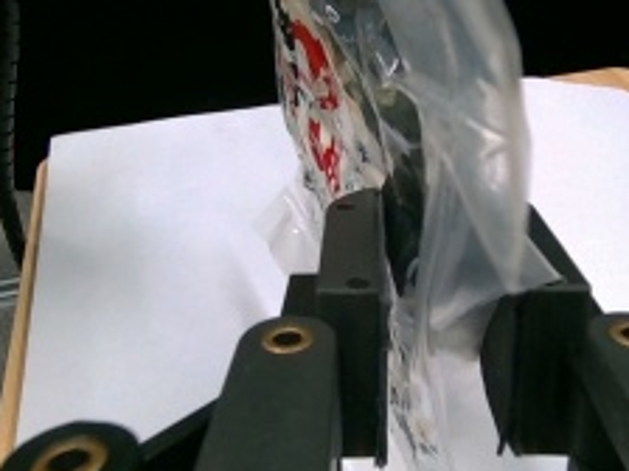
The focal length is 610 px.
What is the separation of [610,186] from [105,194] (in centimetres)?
35.3

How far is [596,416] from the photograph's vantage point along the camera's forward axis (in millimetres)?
66

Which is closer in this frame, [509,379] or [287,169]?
[509,379]

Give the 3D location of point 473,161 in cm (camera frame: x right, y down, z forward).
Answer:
(2.0, -0.9, 7.5)

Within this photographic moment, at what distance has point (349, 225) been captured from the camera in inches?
3.79

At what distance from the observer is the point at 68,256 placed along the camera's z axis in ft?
1.249

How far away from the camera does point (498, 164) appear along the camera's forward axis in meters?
0.075

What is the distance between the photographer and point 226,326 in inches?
12.96

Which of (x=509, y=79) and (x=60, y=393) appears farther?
(x=60, y=393)

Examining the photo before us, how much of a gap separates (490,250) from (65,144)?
1.534 feet

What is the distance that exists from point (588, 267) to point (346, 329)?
12.53 inches

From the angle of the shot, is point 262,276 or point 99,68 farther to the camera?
point 99,68

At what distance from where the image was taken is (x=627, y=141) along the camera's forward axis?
46.5 centimetres

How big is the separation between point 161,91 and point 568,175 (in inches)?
26.07

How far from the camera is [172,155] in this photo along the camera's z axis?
18.37 inches

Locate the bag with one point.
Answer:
(372, 29)

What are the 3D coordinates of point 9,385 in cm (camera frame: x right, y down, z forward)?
(-14.6, 7.2, 31.5)

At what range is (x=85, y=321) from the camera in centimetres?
33.9
